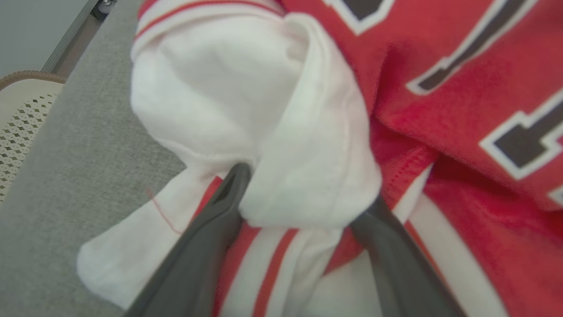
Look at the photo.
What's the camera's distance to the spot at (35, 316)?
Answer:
3.5 inches
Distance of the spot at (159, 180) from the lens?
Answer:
3.8 inches
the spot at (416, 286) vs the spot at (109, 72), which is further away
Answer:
the spot at (109, 72)
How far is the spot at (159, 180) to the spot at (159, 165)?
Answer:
0.2 inches
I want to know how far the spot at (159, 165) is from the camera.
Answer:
3.9 inches
